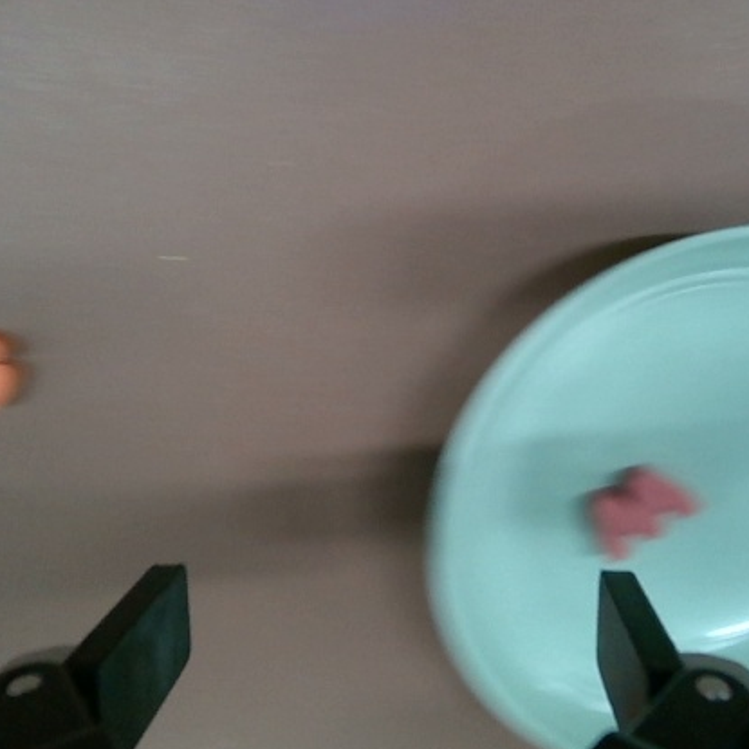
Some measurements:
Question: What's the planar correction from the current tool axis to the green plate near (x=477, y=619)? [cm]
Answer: right: 2.2 cm and down: 4.2 cm

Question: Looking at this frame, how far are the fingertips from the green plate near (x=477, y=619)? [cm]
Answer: around 7.6 cm

